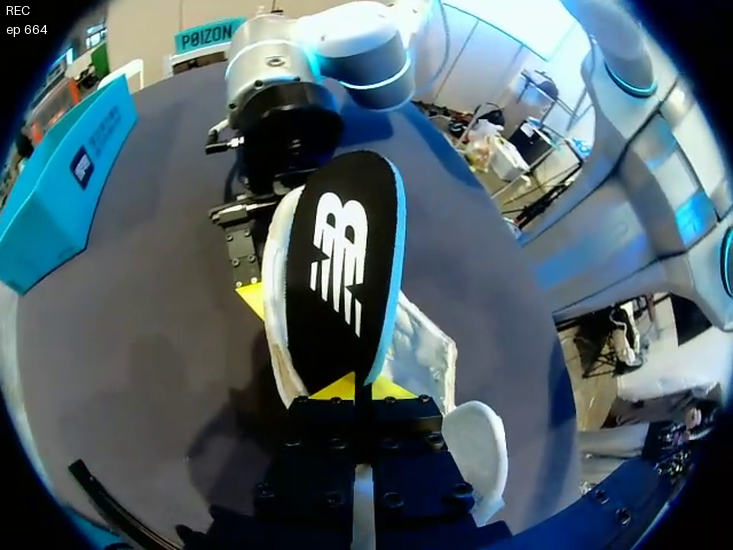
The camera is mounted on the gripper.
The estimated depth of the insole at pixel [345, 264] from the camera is 99 millimetres.
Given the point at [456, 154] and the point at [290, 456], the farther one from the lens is the point at [456, 154].
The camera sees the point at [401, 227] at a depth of 88 millimetres.
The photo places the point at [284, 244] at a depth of 133 millimetres.
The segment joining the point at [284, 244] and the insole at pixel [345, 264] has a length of 52 millimetres.
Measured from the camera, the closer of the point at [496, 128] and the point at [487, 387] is the point at [487, 387].
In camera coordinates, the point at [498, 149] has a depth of 1643 millimetres.
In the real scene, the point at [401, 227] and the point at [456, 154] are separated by 407 millimetres, point to point.
